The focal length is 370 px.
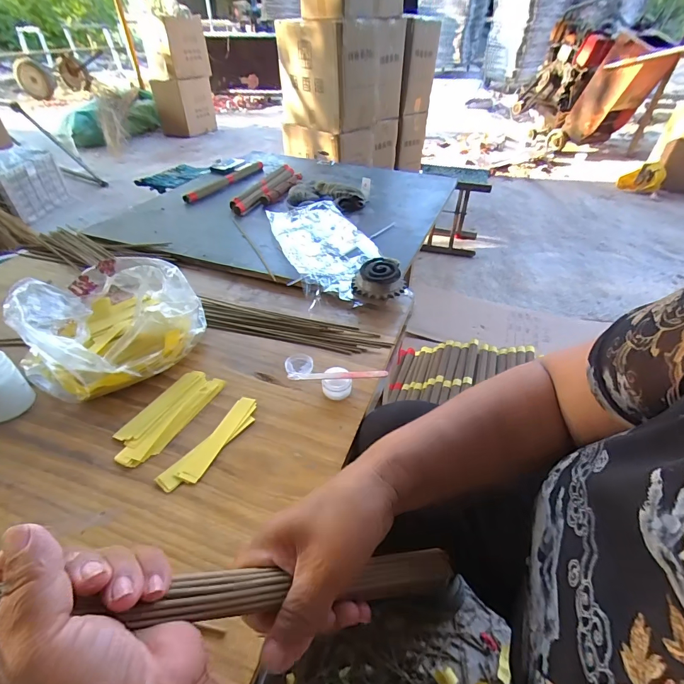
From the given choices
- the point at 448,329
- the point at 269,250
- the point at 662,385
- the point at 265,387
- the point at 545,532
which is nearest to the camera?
the point at 662,385

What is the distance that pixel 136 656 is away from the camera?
0.155 metres

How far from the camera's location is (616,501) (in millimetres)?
185

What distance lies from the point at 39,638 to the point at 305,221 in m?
0.725

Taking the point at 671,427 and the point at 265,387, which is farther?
the point at 265,387

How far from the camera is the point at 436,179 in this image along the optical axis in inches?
40.56

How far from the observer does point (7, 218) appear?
1.682 m

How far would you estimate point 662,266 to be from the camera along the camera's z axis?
149.9cm

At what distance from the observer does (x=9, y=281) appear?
67.0cm

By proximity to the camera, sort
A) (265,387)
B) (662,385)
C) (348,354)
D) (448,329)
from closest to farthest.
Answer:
(662,385) < (265,387) < (348,354) < (448,329)

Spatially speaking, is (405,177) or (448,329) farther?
(448,329)

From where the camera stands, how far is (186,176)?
1.640 metres

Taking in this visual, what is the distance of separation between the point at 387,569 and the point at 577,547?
11.2 cm

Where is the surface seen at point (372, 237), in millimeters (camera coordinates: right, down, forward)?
(61, -209, 751)

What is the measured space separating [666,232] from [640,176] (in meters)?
0.497

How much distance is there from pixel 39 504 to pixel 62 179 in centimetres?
243.4

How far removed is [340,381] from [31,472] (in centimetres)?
33.9

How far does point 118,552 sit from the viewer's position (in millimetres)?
189

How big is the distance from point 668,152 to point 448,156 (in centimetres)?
116.9

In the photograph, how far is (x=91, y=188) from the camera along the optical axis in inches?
87.61

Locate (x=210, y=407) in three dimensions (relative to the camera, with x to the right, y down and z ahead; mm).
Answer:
(-161, 79, 456)

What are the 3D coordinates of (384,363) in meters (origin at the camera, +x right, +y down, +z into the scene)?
(0.059, 0.030, 0.516)
